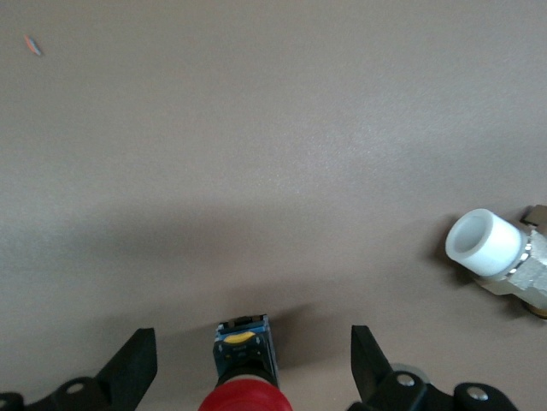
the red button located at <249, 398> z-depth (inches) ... 5
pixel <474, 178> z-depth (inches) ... 8
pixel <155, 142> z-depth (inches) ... 8
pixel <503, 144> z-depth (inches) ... 9
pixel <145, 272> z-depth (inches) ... 8
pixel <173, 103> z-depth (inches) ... 8
